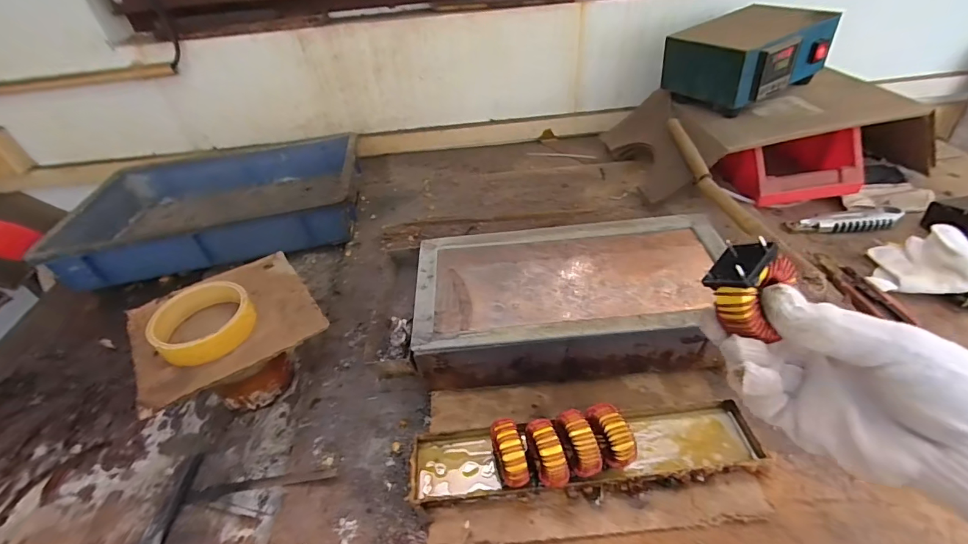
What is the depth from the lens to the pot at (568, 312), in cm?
46.8
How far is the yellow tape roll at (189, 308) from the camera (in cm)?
40.9
